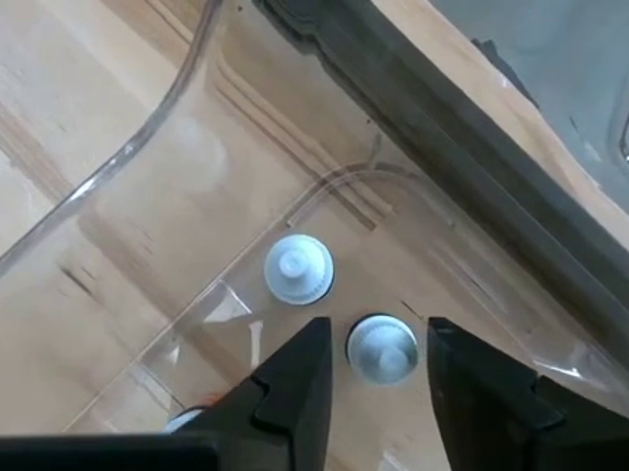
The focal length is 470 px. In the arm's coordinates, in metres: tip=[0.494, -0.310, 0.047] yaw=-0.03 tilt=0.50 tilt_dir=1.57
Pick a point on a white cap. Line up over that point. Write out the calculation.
White cap: pixel (297, 262)
Going straight down, the gripper lands at: (384, 334)
Gap right in the picture ≈ -0.019 m
Gap up in the picture ≈ 0.015 m
Picture right, in the arm's axes = (cos(yaw), sin(yaw)) = (cos(-0.03), sin(-0.03)) = (1.000, -0.030)
Picture up, in the arm's axes = (-sin(yaw), cos(yaw)) = (0.030, 1.000)
Move = gap right · picture right + gap up · picture up = -0.019 · (1.000, -0.030) + 0.015 · (0.030, 1.000) = (-0.019, 0.016) m
Goal = tip + move = (0.494, -0.310) + (-0.019, 0.016) = (0.475, -0.294) m
Length of the move = √((-0.019)² + 0.016²) = 0.025 m
Lined up to begin with (within 0.02 m)? 0.025 ≥ 0.02, so no
